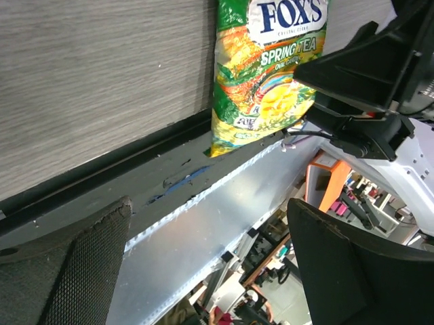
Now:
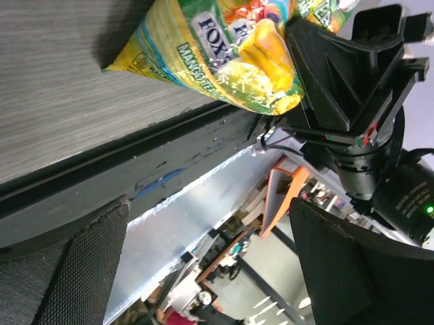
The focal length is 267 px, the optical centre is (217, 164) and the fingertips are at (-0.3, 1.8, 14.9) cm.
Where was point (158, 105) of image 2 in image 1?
[174, 106]
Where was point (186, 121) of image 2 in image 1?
[206, 120]
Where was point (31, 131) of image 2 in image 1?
[65, 134]
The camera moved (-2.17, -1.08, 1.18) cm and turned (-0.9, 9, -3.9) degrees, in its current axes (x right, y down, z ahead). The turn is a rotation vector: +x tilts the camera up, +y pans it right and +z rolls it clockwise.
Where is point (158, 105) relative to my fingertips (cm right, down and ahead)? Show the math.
In image 1: (174, 106)
Lens distortion: small
Corrected for the turn = (174, 106) rotated by (0.9, -9, 3.9) degrees = (134, 95)
Parallax in x = 134 - 158 = -24 px
Pixels from centre = 134 - 217 = -83 px
Depth = (focal length * move right - pixels from centre * move ahead) / parallax = (267 * (-2.17) - (-83) * 1.18) / (-24) = (-579.39 - (-97.94)) / (-24) = -481.45 / (-24) = 20.1 cm
Right of the camera = (x - centre x) * depth / focal length = (158 - 217) * 20.1 / 267 = -4.4 cm
Down from the camera = (y - centre y) * depth / focal length = (105 - 164) * 20.1 / 267 = -4.4 cm
From the fingertips = (right, down, depth) - fingertips = (-4.4, -4.4, 20.1) - (-0.3, 1.8, 14.9) = (-4.1, -6.2, 5.2) cm
Between the fingers? no
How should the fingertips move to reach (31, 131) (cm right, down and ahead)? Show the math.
In image 1: (65, 134)
Lens distortion: small
Corrected for the turn = (65, 134) rotated by (0.9, -9, 3.9) degrees = (6, 113)
Parallax in x = 6 - 31 = -25 px
Pixels from centre = 6 - 217 = -211 px
Depth = (focal length * move right - pixels from centre * move ahead) / parallax = (267 * (-2.17) - (-211) * 1.18) / (-25) = (-579.39 - (-248.98)) / (-25) = -330.41 / (-25) = 13.2 cm
Right of the camera = (x - centre x) * depth / focal length = (31 - 217) * 13.2 / 267 = -9.2 cm
Down from the camera = (y - centre y) * depth / focal length = (131 - 164) * 13.2 / 267 = -1.6 cm
From the fingertips = (right, down, depth) - fingertips = (-9.2, -1.6, 13.2) - (-0.3, 1.8, 14.9) = (-8.9, -3.4, -1.7) cm
Between the fingers? no
